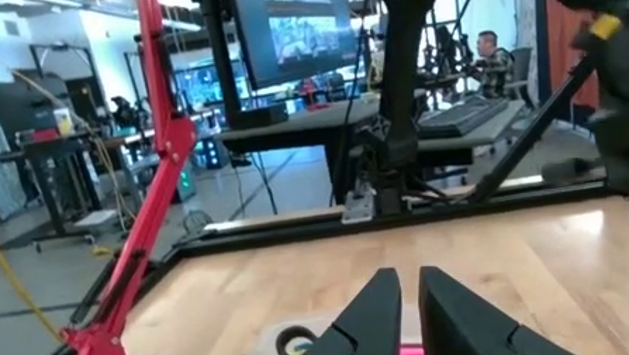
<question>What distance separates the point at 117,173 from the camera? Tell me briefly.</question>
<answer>Roughly 4.419 m.</answer>
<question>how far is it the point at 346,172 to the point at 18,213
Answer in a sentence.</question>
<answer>It comes to 4.641 m.</answer>
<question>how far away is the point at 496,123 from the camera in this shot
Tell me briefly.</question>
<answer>Roughly 1.103 m.</answer>
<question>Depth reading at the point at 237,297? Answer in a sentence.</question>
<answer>It's roughly 0.602 m from the lens.</answer>
